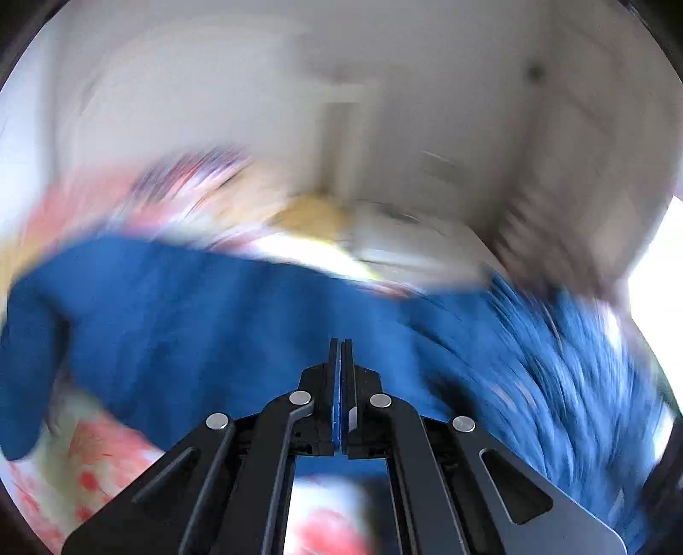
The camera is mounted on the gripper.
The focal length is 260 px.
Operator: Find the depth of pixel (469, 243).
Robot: ~35.9 inches
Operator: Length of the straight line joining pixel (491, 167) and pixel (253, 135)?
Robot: ~38.7 inches
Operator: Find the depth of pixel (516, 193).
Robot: ~33.2 inches
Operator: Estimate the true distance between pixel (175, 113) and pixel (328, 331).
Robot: ~44.3 inches
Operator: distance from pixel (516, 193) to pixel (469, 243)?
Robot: ~12.1 inches
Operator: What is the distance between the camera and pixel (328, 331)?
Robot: ~7.6 inches
